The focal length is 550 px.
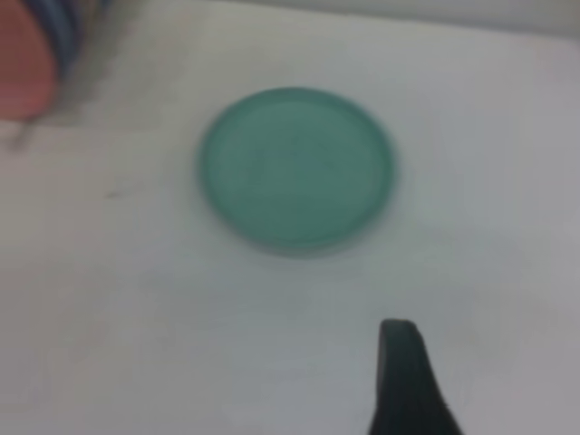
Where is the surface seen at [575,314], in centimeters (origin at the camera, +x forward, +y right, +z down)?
(48.0, 25.0, 7.9)

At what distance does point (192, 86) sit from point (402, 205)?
285mm

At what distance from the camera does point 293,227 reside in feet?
1.745

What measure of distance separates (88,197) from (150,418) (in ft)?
0.780

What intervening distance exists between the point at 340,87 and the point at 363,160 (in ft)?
0.389

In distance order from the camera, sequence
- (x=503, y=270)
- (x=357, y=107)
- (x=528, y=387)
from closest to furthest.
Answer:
(x=528, y=387) < (x=503, y=270) < (x=357, y=107)

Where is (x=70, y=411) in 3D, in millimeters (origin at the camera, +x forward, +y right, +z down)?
(452, -174, 154)

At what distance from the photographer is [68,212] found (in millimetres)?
557

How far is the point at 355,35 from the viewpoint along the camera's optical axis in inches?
27.30

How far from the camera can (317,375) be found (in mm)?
458

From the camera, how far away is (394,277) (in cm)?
50.5

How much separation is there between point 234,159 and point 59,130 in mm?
204

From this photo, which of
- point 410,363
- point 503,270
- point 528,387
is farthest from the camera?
point 503,270

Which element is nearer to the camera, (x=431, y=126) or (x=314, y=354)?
(x=314, y=354)

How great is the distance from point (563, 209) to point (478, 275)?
0.118 meters

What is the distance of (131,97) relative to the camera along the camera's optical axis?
0.642m

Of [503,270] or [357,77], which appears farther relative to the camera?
[357,77]

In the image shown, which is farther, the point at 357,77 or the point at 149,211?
the point at 357,77

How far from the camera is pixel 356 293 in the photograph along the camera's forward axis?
1.633ft

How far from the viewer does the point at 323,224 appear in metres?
0.533

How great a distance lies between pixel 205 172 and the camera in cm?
56.6

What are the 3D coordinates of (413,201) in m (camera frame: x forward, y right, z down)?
(0.551, 0.128, -0.021)

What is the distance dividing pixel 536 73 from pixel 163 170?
1.445 ft
